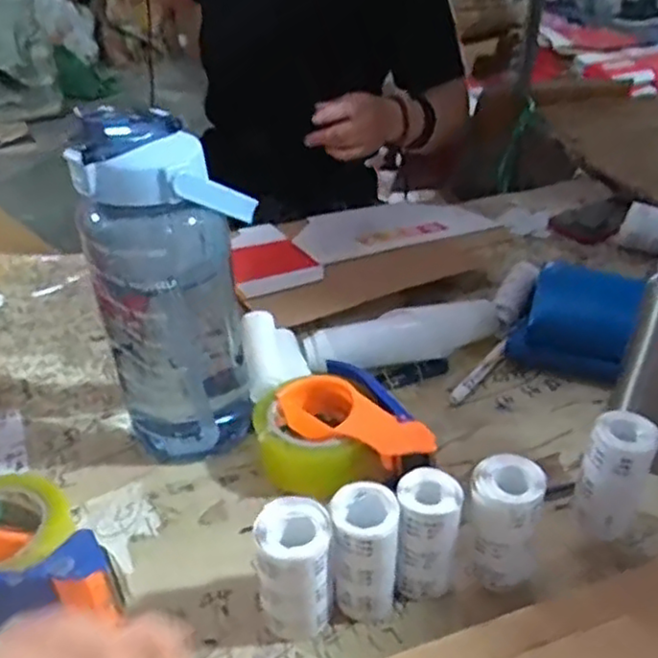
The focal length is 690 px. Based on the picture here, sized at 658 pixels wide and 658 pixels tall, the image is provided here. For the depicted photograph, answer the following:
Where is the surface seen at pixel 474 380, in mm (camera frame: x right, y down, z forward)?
(149, 54, 700)

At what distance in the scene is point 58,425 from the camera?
26.34 inches

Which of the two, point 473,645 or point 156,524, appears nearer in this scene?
point 473,645

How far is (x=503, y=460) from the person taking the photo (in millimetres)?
468

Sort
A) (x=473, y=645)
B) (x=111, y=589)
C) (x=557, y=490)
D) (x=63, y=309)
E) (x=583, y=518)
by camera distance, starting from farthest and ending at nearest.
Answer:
(x=63, y=309) > (x=557, y=490) > (x=583, y=518) > (x=111, y=589) > (x=473, y=645)

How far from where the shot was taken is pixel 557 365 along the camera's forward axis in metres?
0.70

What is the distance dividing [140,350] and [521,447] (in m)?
0.35

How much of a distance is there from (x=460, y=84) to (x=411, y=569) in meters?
1.02

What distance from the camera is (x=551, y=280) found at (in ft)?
2.41

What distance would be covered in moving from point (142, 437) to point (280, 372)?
0.472ft

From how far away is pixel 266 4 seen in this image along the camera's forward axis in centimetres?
130.3

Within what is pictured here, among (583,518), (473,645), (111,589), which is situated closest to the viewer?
(473,645)

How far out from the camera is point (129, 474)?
607 mm

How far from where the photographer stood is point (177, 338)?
22.78 inches

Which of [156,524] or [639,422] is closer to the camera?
[639,422]

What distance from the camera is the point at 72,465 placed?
2.032 feet

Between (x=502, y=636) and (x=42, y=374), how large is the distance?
552 mm

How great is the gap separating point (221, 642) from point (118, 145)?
351mm

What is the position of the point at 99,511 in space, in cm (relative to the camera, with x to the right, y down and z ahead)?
(-19.1, 15.3, 56.8)

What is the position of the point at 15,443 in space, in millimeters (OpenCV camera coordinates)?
(-293, 109, 648)

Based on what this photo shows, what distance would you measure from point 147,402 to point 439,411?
10.49 inches

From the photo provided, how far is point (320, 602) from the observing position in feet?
1.46

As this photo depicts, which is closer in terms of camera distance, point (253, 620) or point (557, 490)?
point (253, 620)
